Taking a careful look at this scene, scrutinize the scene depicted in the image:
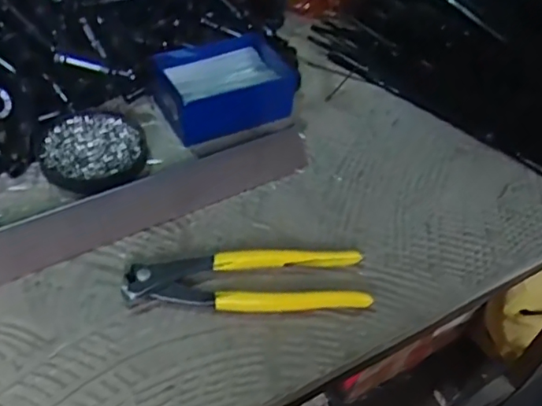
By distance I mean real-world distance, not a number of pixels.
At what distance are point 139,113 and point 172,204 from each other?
129 millimetres

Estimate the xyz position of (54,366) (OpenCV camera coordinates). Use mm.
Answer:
(-131, 99, 347)

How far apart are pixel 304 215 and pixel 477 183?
0.17 metres

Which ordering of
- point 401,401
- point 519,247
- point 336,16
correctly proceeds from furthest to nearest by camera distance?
point 401,401
point 336,16
point 519,247

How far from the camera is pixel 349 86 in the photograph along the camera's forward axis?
591mm

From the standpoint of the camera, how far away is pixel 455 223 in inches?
18.20

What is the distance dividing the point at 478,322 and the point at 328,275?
35.73 inches

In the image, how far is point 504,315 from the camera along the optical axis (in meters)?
1.13

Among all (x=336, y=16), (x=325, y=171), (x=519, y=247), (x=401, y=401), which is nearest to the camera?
(x=519, y=247)

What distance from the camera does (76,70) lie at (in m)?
0.50

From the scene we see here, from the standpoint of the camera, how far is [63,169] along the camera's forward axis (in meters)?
0.45

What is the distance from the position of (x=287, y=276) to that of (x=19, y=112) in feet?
0.83

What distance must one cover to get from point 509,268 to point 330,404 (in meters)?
0.86

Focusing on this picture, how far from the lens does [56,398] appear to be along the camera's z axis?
334mm

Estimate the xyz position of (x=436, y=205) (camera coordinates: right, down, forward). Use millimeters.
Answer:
(136, 2, 474)

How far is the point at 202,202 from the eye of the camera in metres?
0.46

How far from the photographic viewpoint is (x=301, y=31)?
0.67 meters

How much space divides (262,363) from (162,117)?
0.858 feet

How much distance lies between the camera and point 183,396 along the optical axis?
339 mm

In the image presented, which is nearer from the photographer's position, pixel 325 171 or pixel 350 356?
pixel 350 356

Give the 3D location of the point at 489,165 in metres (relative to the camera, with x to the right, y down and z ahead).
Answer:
(0.198, -0.034, 0.520)

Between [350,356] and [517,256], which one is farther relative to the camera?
[517,256]

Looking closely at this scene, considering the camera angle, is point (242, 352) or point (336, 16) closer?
point (242, 352)
